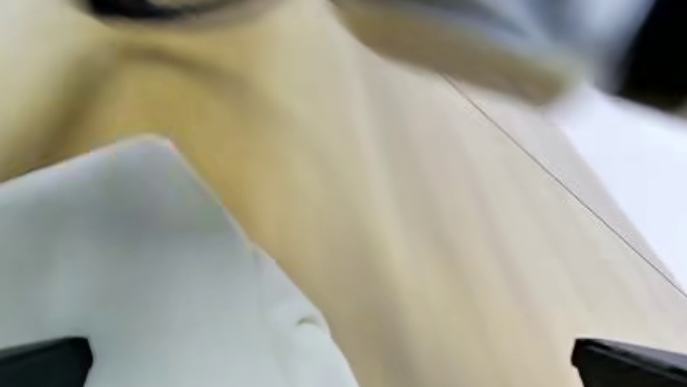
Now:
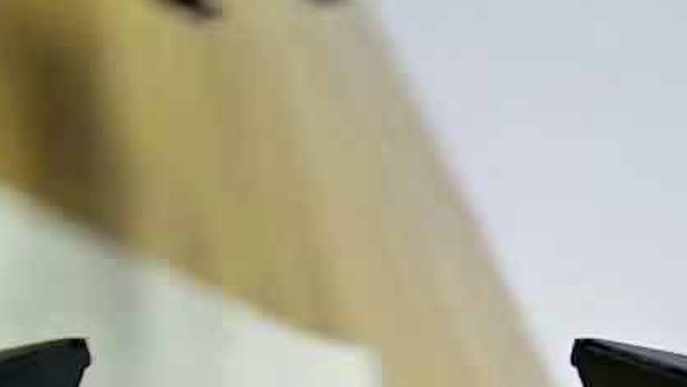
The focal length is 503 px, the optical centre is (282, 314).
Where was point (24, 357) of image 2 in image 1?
on the gripper
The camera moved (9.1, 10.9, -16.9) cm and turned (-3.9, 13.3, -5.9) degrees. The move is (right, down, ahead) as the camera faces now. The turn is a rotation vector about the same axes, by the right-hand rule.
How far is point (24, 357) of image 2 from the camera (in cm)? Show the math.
In image 1: it moves with the camera, so can't triangulate
Estimated depth ≈ 7.8 cm
